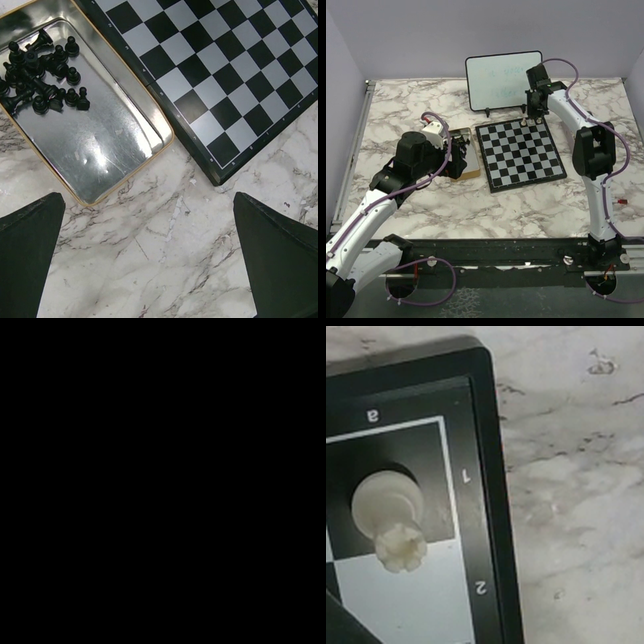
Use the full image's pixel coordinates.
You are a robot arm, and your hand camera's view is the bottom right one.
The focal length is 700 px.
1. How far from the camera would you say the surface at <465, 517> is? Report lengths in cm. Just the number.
18.2
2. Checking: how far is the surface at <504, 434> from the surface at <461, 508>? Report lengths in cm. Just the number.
2.6
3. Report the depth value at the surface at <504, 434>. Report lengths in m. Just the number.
0.194
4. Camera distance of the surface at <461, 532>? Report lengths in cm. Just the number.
18.3
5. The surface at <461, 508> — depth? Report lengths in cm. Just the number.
18.1
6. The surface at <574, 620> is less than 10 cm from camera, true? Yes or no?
No
